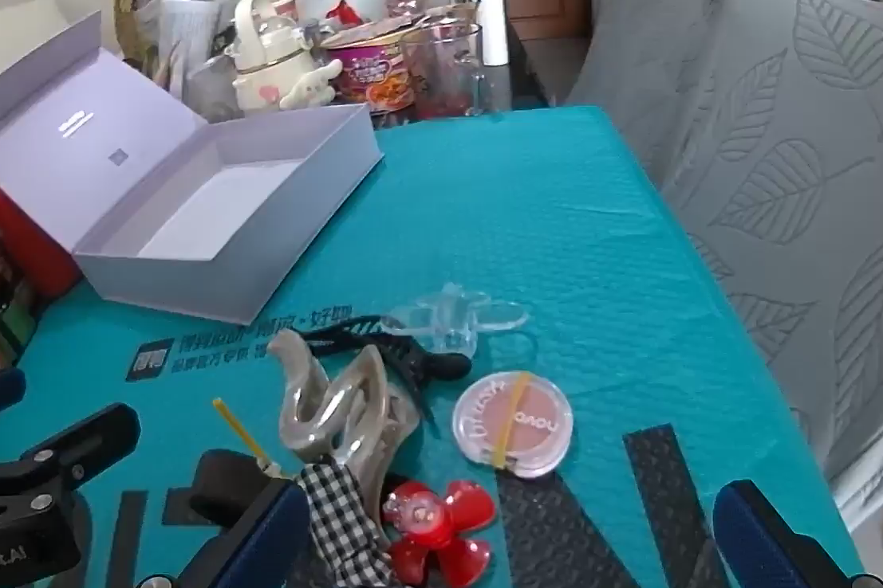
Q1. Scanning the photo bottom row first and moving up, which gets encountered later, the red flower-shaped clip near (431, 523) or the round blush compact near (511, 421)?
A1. The round blush compact

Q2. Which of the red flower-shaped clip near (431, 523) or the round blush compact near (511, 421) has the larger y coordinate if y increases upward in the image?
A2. The round blush compact

